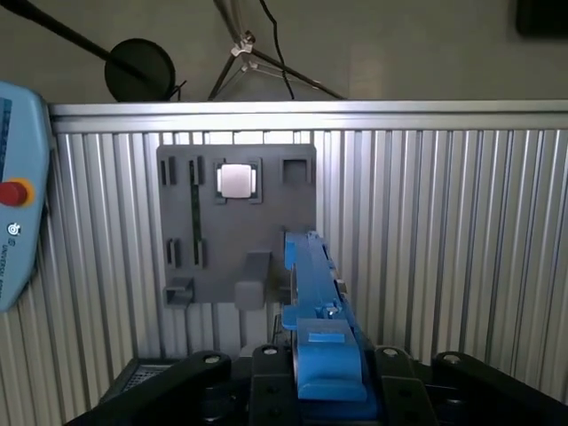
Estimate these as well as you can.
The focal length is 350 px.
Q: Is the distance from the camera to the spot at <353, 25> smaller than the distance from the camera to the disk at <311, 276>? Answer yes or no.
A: No.
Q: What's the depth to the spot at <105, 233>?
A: Around 472 millimeters.
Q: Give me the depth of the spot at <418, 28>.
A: Around 1185 millimeters.
